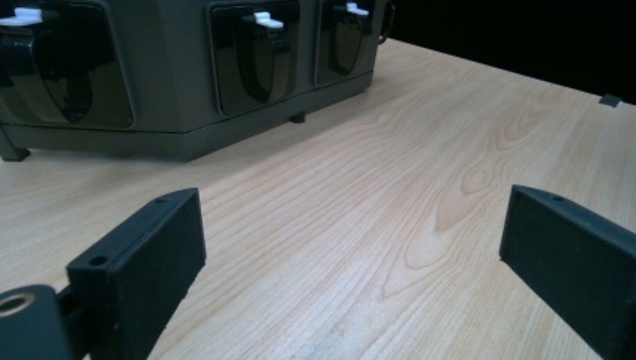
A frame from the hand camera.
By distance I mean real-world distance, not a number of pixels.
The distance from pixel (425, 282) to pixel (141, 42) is 23.3 cm.
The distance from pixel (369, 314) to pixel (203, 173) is 16.8 cm.
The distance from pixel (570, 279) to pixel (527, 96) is 48.1 cm.
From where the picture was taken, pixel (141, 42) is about 20.8 cm away.
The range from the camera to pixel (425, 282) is 19.5 cm.
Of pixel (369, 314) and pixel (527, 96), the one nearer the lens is pixel (369, 314).
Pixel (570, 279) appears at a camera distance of 7.5 cm.
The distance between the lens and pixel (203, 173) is 26.3 cm.
